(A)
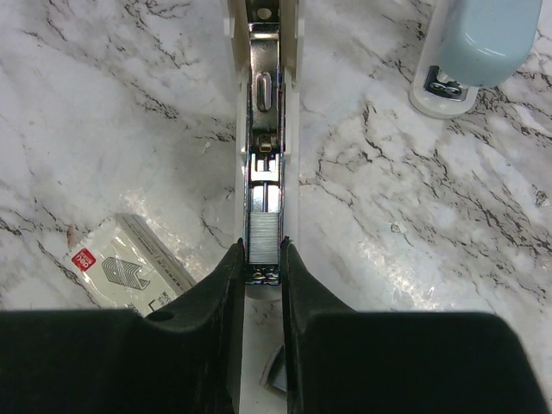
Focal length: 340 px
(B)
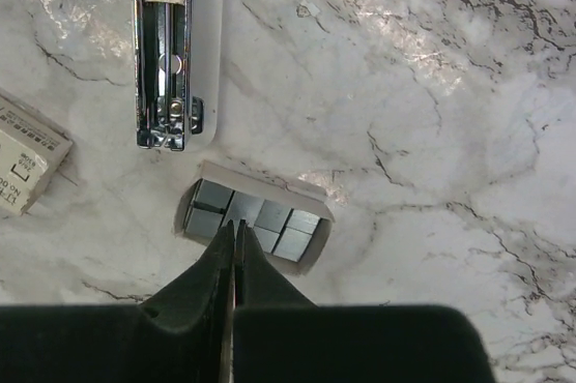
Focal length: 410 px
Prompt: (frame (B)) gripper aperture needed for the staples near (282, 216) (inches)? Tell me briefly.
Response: Best guess: 0.4 in.

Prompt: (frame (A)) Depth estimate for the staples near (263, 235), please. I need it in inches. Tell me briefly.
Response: 5.4 in or so.

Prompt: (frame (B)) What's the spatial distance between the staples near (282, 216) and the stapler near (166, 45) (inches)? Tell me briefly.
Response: Straight line: 3.1 in.

